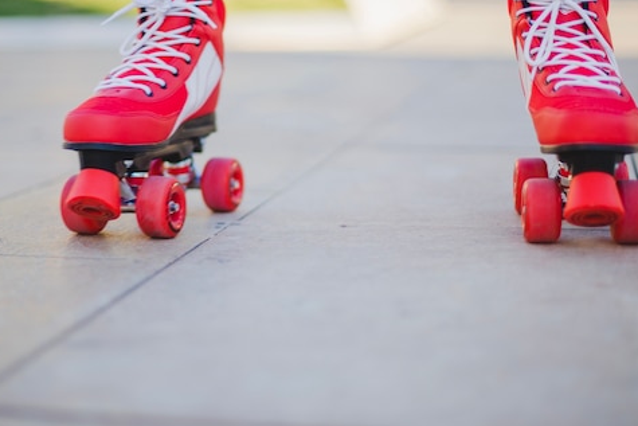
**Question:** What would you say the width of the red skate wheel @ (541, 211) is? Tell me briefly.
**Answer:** Somewhere near 0.04 metres.

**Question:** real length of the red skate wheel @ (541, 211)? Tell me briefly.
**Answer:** 0.06 metres or so.

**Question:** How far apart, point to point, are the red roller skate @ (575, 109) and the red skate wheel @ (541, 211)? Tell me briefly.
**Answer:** 0.10 metres

